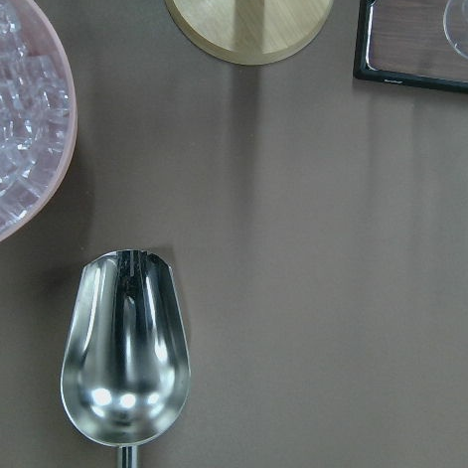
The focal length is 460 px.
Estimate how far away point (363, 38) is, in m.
0.398
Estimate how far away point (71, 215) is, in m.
0.383
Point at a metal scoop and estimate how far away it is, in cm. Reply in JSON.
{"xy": [124, 384], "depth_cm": 35.4}
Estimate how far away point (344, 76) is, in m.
0.403
